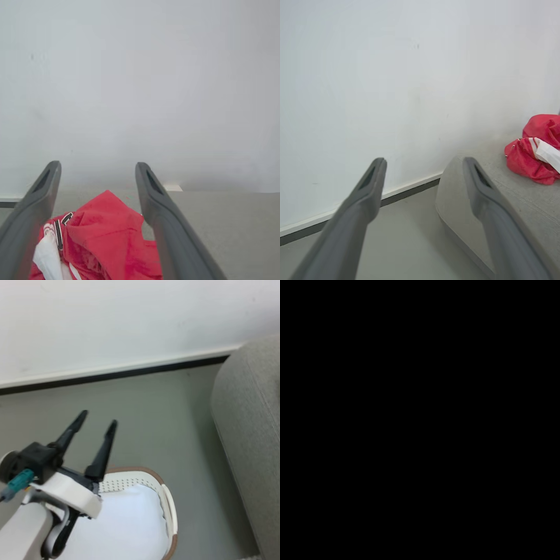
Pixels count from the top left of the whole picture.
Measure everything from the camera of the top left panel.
[request] how about point [57, 38], is it farther than 90 cm from the camera
Answer yes or no.
[reply] no
[request] Work out whether point [165, 169] or point [161, 65] is the more distant one. Tell me briefly.
[reply] Seen from the camera, of point [165, 169] and point [161, 65] the further one is point [165, 169].
[request] How much farther from the viewer is point [170, 104] than point [141, 27]? Tell me briefly.
[reply] Relative to the camera, point [170, 104] is deeper than point [141, 27] by 11.0 cm.
[request] What distance separates point [57, 38] from point [161, 65]? Tell me briefly.
[reply] The distance of point [57, 38] from point [161, 65] is about 26.7 cm.
[request] Point [240, 52] — depth? Tell me briefly.
[reply] Point [240, 52] sits 54.9 cm from the camera.
[request] Distance of point [164, 114] from the lens? Tell me briefly.
[reply] The range from the camera to point [164, 114] is 59.5 cm.
